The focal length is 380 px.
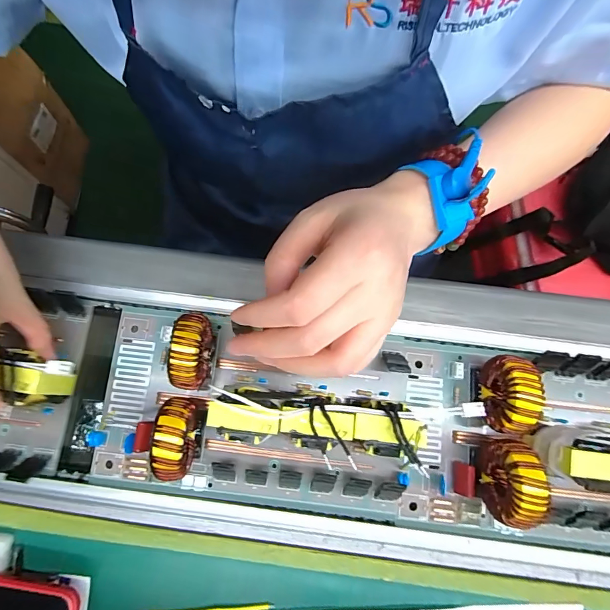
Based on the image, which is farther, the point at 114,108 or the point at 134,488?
the point at 114,108

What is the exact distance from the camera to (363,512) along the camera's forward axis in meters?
0.28

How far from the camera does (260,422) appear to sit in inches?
9.25

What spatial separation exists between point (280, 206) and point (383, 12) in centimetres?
15.1

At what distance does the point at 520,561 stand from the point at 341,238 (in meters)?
0.26

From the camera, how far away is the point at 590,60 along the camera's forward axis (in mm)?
242

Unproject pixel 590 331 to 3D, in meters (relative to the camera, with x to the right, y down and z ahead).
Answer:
(0.216, 0.021, 0.312)

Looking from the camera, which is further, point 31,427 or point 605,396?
point 605,396

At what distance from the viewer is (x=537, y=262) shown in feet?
2.05

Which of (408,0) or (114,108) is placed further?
(114,108)

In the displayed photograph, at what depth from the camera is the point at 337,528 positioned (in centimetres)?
26.8

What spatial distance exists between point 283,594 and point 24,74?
3.666 ft

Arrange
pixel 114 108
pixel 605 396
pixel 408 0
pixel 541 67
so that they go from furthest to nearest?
pixel 114 108, pixel 605 396, pixel 541 67, pixel 408 0

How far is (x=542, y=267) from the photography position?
2.021 ft

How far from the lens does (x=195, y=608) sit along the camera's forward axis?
0.809 feet

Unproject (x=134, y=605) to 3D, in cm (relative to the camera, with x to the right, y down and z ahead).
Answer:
(-11.6, 20.2, 24.2)

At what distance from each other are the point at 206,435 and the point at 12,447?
145mm

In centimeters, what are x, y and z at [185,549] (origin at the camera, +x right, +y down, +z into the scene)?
(-8.1, 16.3, 24.4)

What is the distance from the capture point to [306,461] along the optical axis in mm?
278

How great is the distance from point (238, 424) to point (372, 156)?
0.619ft

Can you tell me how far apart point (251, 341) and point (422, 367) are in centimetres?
16.9

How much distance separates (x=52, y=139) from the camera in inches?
36.70

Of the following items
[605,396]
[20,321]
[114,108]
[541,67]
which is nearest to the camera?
[20,321]
